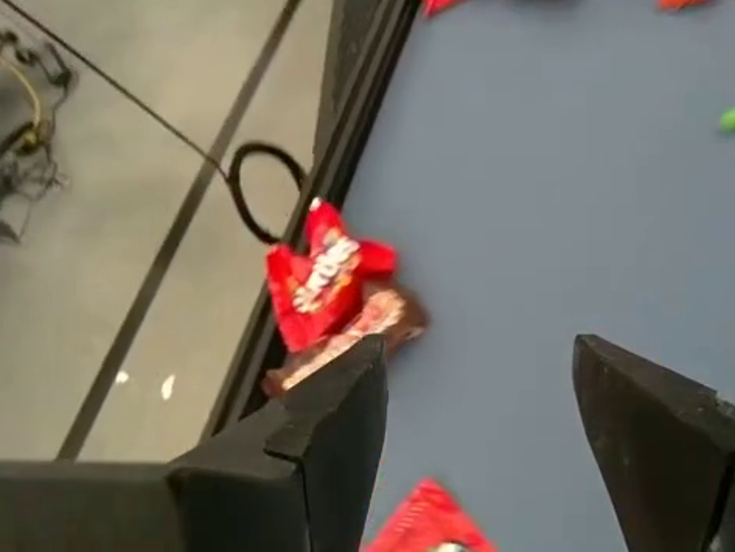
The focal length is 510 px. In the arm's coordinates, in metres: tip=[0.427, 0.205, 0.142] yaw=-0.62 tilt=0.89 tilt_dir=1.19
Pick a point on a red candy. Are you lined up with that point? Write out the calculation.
Red candy: pixel (429, 526)
Spot straight below the gripper: (551, 463)
Offset right in the picture: about -0.055 m
Offset up in the picture: about -0.025 m
Picture right, in the arm's axes = (cos(yaw), sin(yaw)) = (cos(-0.62), sin(-0.62)) = (0.814, -0.581)
Picture up, in the arm's axes = (-sin(yaw), cos(yaw)) = (0.581, 0.814)
Move = offset right * picture right + offset up * picture up = -0.055 * (0.814, -0.581) + (-0.025) * (0.581, 0.814) = (-0.059, 0.012) m
Goal = tip + move = (0.427, 0.205) + (-0.059, 0.012) = (0.368, 0.217) m
Distance to move = sqrt((-0.059)^2 + 0.012^2) = 0.060 m
Lined up (within 0.02 m)? 0.060 >= 0.02, so no
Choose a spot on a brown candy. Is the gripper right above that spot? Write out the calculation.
Brown candy: pixel (387, 314)
Spot straight below the gripper: (551, 463)
Offset right in the picture: about -0.071 m
Offset up in the picture: about 0.071 m
Picture right, in the arm's axes = (cos(yaw), sin(yaw)) = (cos(-0.62), sin(-0.62)) = (0.814, -0.581)
Picture up, in the arm's axes = (-sin(yaw), cos(yaw)) = (0.581, 0.814)
Move = offset right * picture right + offset up * picture up = -0.071 * (0.814, -0.581) + 0.071 * (0.581, 0.814) = (-0.017, 0.099) m
Goal = tip + move = (0.427, 0.205) + (-0.017, 0.099) = (0.410, 0.304) m
Distance to move = sqrt((-0.017)^2 + 0.099^2) = 0.100 m
Lined up (within 0.02 m)? 0.100 >= 0.02, so no
